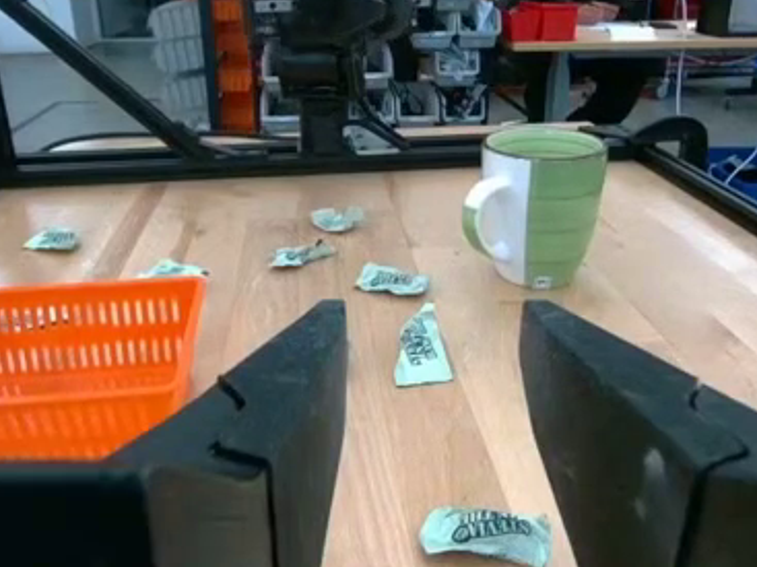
<question>From the tips of the fingers, how far forward along the approach axis is the orange slotted plastic bin seen at (36, 372)?
[1] 16.8 centimeters
[2] 23.9 centimeters</question>
<answer>[2] 23.9 centimeters</answer>
<question>Gripper needs to face the orange slotted plastic bin seen at (36, 372). What's the shift across and up/down?
[1] right: 20.6 centimeters and up: 16.9 centimeters
[2] left: 20.6 centimeters and up: 16.9 centimeters
[3] left: 20.6 centimeters and down: 16.9 centimeters
[4] right: 20.6 centimeters and down: 16.9 centimeters</question>
<answer>[3] left: 20.6 centimeters and down: 16.9 centimeters</answer>
<question>What is the Euclidean distance from the gripper fingertips to the green-and-white mug seen at (535, 198)?
[1] 36.1 centimeters
[2] 68.2 centimeters
[3] 19.1 centimeters
[4] 128.8 centimeters</question>
<answer>[1] 36.1 centimeters</answer>
